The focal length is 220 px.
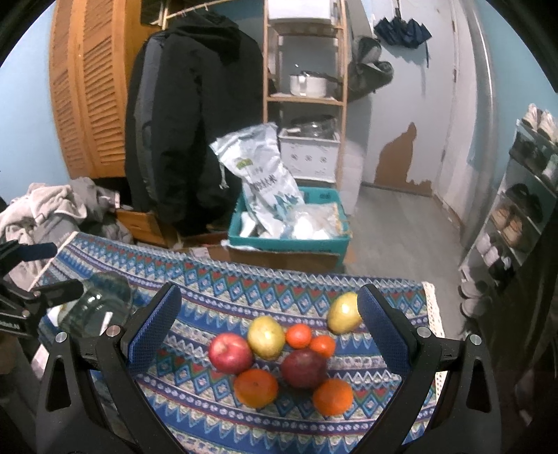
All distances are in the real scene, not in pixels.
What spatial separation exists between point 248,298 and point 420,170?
1.69 meters

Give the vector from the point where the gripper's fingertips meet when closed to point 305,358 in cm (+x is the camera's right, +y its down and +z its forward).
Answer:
(5.2, 16.2, 14.6)

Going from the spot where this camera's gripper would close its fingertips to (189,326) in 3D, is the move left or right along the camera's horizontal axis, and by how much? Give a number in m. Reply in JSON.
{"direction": "left", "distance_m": 0.156}

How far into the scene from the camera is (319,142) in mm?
703

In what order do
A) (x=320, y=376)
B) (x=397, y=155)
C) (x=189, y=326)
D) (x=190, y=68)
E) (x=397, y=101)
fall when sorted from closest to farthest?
1. (x=320, y=376)
2. (x=189, y=326)
3. (x=190, y=68)
4. (x=397, y=101)
5. (x=397, y=155)

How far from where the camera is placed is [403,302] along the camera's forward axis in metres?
0.37

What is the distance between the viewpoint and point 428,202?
1.40 metres

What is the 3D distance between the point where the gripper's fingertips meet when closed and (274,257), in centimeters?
49.7

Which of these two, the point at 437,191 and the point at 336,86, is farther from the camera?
the point at 437,191

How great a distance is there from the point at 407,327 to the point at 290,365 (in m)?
0.27

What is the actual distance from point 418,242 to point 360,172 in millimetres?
546

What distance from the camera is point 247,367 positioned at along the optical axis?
0.927 ft

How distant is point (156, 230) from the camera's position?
0.97m

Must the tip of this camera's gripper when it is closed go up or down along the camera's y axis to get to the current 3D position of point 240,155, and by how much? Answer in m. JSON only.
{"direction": "up", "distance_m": 0.236}

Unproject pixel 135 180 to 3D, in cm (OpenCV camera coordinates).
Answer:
(-51.9, -17.7, 70.0)

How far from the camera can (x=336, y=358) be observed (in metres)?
0.32

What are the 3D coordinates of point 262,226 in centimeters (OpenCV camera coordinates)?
(-2.2, 0.0, 66.0)

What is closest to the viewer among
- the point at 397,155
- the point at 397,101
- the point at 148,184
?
the point at 148,184

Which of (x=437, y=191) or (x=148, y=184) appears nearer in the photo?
(x=148, y=184)

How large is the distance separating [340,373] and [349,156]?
1.01 metres

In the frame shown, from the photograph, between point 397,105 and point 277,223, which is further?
point 397,105

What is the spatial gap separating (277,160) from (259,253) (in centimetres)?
30.9

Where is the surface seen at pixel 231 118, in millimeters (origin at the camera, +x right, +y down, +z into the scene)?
(-123, -346, 628)

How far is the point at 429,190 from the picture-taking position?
1.45 metres

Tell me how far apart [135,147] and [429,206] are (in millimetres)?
1902

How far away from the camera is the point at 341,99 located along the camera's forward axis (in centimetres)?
65.0

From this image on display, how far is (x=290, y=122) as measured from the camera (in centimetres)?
85.3
